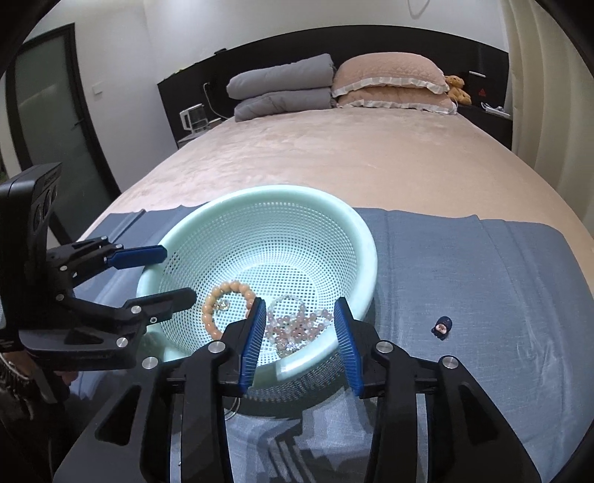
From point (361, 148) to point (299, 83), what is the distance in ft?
2.70

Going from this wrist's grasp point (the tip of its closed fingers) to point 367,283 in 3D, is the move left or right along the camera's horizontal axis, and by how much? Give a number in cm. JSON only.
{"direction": "right", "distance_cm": 4.4}

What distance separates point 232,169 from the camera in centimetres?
52.6

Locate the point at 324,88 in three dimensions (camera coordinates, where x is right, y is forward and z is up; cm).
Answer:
(15.4, 101.7, 85.5)

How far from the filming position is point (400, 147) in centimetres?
48.5

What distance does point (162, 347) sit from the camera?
12.5 cm

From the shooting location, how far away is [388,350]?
0.243 feet

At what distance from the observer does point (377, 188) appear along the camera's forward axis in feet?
1.15

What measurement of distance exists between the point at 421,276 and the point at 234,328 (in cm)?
19.8

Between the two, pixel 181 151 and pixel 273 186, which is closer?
pixel 273 186

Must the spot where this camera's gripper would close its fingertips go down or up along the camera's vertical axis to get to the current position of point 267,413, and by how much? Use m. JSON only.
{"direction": "down", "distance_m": 0.096}

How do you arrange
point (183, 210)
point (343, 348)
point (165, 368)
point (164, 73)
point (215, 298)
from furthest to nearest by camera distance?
point (164, 73), point (183, 210), point (215, 298), point (343, 348), point (165, 368)

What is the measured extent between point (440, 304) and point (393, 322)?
52 mm

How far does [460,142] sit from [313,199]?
615 mm

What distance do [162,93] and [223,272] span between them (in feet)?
7.58

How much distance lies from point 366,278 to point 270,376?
83 mm

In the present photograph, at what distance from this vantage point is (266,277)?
250 mm

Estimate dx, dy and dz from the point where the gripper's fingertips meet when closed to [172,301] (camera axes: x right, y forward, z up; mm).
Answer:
(-84, 6, 0)

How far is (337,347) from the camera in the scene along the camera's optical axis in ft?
0.37

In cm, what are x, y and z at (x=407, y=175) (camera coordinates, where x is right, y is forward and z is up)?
(20.5, 37.0, 13.0)

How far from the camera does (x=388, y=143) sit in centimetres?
51.3

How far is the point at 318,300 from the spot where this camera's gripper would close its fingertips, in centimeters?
9.4

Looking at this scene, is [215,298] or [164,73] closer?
[215,298]

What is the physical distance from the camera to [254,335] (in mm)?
91

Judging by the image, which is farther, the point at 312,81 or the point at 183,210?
the point at 312,81

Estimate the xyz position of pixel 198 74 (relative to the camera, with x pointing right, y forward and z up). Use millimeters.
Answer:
(-816, 1378, 1439)

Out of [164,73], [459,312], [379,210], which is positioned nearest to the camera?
[459,312]
